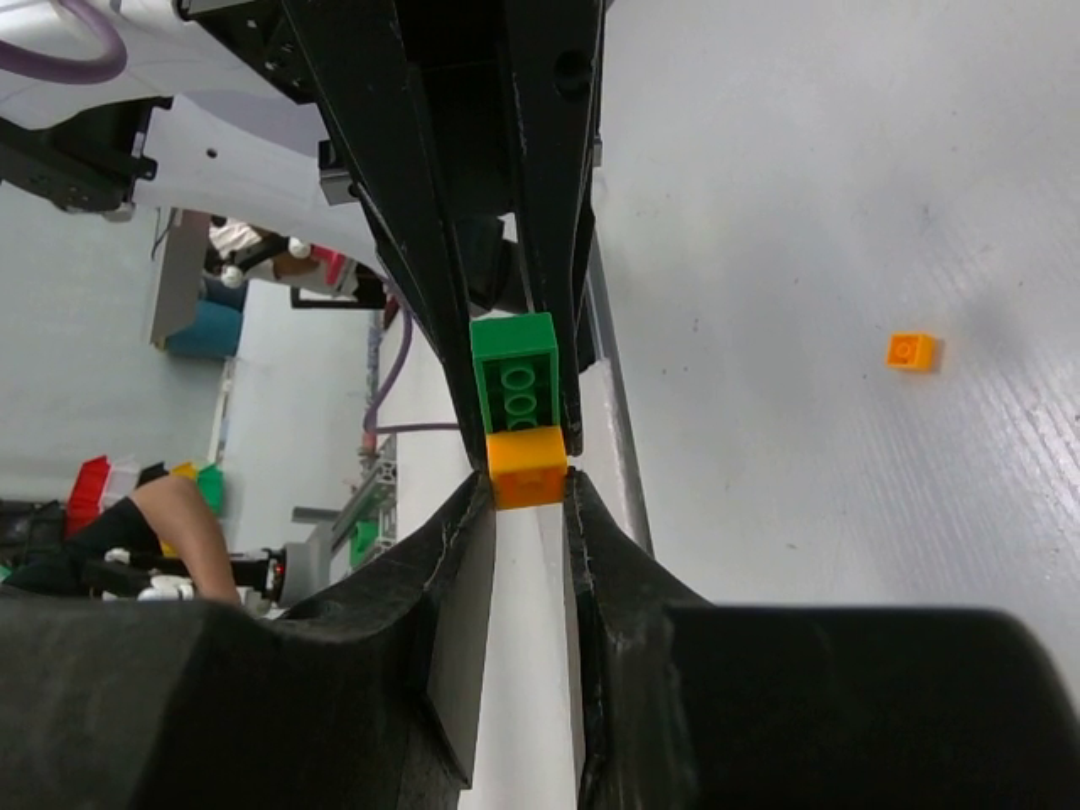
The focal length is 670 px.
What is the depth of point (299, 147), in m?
0.45
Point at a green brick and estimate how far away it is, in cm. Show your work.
Pixel: (515, 350)
Endpoints: (477, 377), (557, 368)
Apparent size = sqrt((557 - 477)^2 + (377 - 368)^2) = 81 px
Physical size: about 1.6 cm
Depth = focal length * physical size / apparent size = 670 * 1.6 / 81 = 13.2 cm
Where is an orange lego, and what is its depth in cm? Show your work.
Pixel: (527, 459)
Endpoints: (489, 472), (566, 462)
Apparent size = sqrt((566 - 489)^2 + (472 - 462)^2) = 78 px
Physical size: about 1.6 cm
Depth = focal length * physical size / apparent size = 670 * 1.6 / 78 = 13.7 cm
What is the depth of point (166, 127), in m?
0.40
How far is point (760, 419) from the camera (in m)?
0.38
